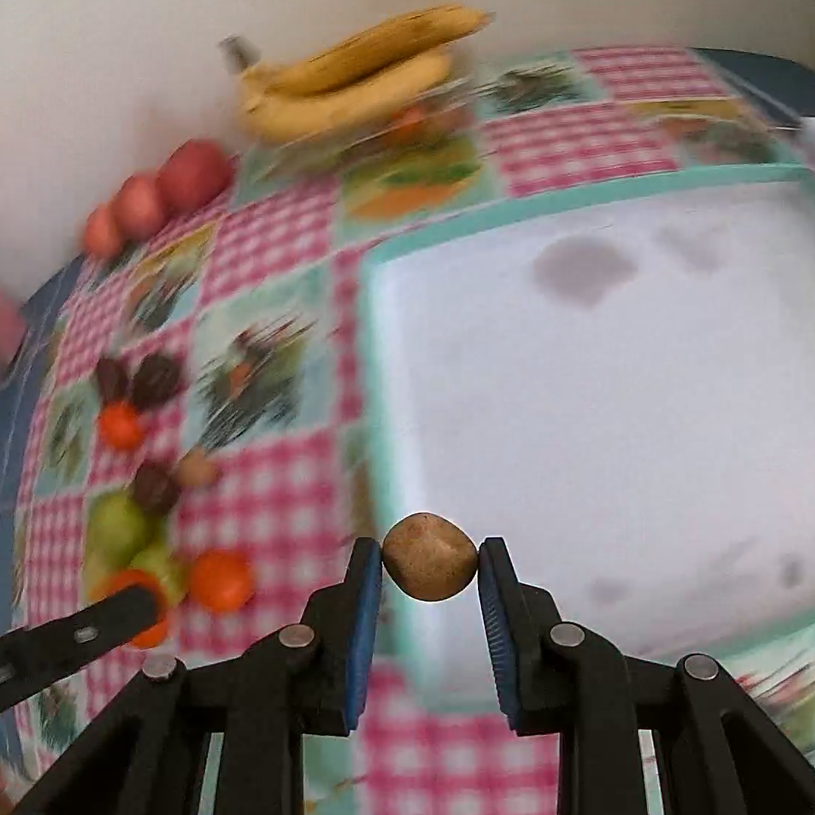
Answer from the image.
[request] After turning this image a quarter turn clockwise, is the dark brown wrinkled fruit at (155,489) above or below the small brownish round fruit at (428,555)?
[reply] above
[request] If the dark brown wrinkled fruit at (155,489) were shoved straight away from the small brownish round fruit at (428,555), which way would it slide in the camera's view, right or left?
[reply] left
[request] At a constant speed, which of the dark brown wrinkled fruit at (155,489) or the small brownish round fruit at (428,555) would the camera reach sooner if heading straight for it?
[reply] the small brownish round fruit
